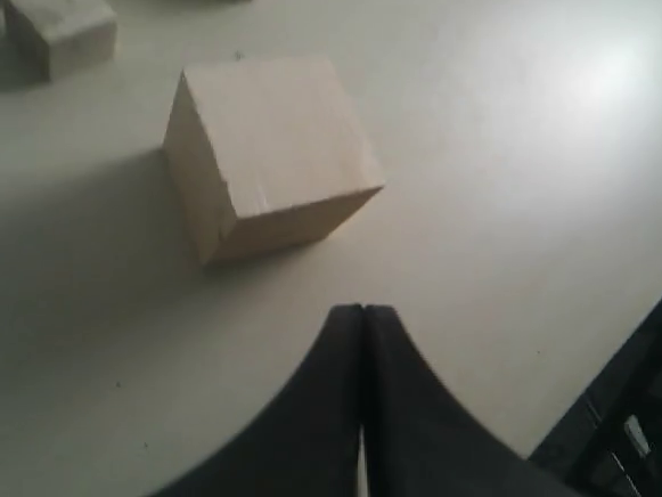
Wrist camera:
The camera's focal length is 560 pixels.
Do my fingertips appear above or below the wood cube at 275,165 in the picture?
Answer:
Below.
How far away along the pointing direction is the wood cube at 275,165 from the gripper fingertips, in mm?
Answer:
Approximately 140 millimetres.
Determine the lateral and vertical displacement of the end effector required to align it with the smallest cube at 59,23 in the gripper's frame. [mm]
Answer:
Left: 156 millimetres, then up: 54 millimetres.
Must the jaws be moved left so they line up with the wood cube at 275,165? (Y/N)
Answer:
Y.
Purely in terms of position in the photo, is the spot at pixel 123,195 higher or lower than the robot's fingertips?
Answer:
Higher.
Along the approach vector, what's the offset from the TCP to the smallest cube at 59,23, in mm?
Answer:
Approximately 201 millimetres.
